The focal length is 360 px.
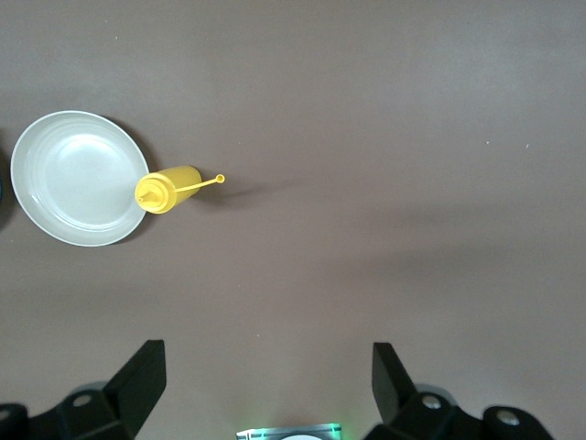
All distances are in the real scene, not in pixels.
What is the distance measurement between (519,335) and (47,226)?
2.648 ft

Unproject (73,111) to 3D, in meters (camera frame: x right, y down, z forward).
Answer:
(-0.309, -0.153, 0.489)

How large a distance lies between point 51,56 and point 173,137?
0.197 metres

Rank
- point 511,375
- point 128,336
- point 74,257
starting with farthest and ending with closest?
point 511,375
point 128,336
point 74,257

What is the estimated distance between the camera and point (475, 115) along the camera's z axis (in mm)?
535

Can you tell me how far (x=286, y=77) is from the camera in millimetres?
512

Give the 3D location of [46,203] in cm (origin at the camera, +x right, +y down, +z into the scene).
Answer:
(-37.8, -2.7, 53.3)

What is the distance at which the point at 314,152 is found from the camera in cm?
53.7

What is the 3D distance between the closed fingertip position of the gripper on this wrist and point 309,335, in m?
0.471

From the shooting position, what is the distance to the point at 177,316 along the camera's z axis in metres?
0.595

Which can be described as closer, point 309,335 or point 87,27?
point 87,27

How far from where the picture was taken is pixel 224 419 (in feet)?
2.125

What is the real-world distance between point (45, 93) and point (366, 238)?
1.724 ft

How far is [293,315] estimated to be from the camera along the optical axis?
1.975 feet

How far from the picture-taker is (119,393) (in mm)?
113

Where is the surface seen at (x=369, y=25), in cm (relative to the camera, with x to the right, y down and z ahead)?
(10.6, -27.9, 50.0)

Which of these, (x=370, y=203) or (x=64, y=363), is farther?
(x=64, y=363)

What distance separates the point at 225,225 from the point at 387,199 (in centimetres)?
25.9

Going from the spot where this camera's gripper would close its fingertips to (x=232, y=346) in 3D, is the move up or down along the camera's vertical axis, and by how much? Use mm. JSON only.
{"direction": "down", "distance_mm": 158}

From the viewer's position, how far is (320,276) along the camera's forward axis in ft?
1.923

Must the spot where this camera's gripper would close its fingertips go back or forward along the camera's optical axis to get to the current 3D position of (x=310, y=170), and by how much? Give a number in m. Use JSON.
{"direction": "forward", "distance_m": 0.379}

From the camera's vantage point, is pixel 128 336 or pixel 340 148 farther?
pixel 128 336

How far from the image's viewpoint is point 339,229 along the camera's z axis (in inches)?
22.35

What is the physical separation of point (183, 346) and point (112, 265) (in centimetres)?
18.1

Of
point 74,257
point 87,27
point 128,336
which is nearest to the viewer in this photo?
point 87,27

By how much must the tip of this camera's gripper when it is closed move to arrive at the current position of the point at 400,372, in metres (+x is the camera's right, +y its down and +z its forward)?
(0.047, -0.007, -0.041)

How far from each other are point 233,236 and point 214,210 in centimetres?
5.0
